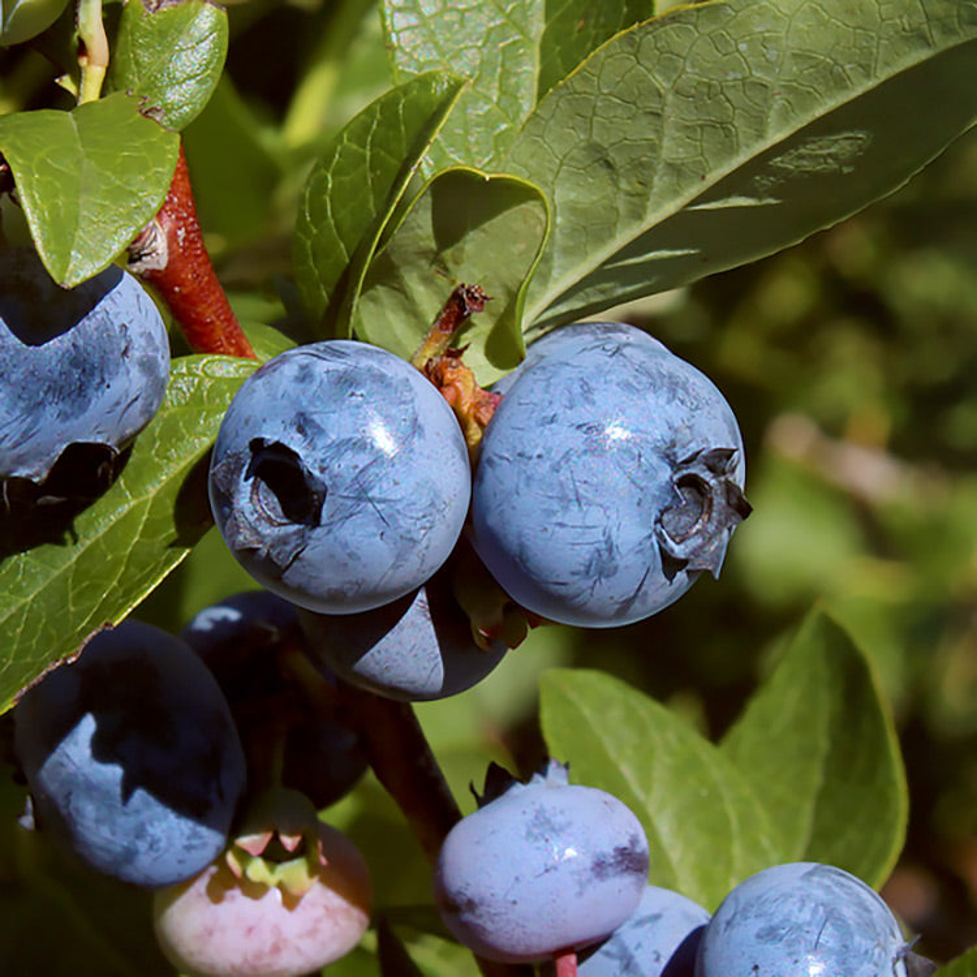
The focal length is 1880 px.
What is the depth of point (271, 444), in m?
0.092
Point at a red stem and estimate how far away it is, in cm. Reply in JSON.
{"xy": [186, 274], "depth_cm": 10.6}
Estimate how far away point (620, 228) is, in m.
0.105
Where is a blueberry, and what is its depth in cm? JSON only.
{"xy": [607, 480], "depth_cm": 9.2}
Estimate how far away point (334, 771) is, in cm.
12.6
